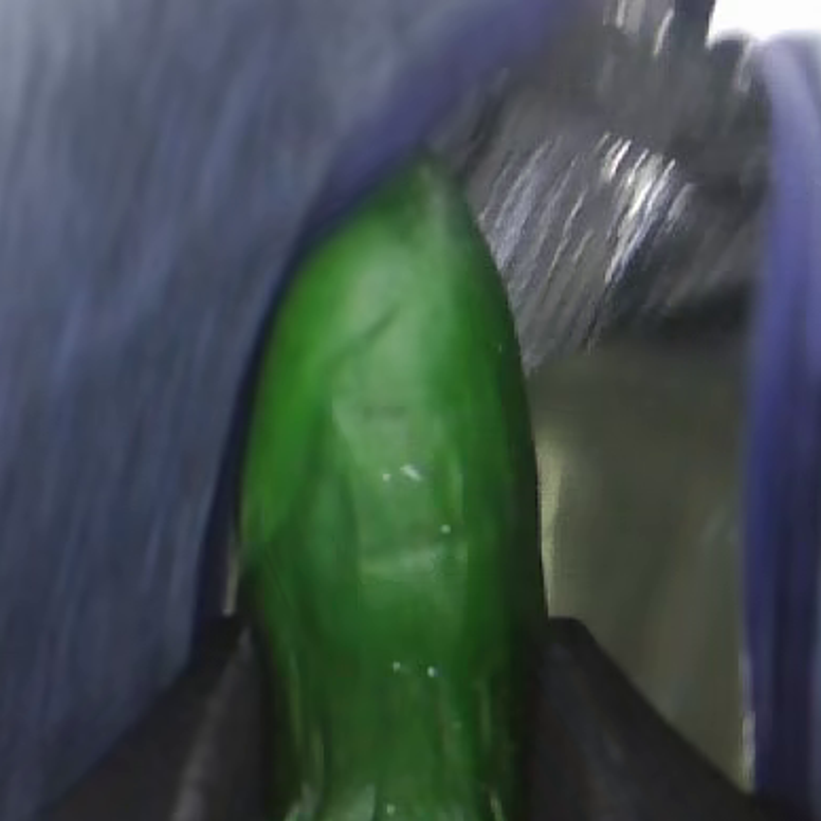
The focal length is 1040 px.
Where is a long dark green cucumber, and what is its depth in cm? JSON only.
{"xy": [390, 614], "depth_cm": 10.3}
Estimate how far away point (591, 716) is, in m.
0.093
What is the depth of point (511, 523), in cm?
10.8
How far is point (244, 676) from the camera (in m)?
0.101
